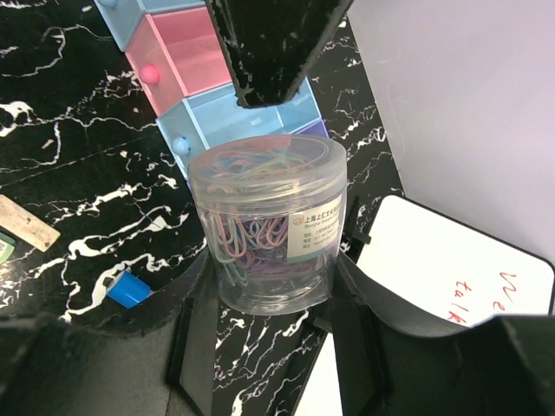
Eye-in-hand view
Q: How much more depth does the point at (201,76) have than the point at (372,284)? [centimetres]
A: 29.8 centimeters.
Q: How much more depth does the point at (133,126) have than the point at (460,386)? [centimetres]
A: 30.8 centimeters.
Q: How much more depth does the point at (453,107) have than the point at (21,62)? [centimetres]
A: 23.1 centimeters.
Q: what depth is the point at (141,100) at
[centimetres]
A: 35.7 centimeters.
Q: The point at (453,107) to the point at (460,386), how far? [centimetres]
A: 57.1 centimeters.
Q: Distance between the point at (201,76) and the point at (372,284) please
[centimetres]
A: 36.8 centimeters.
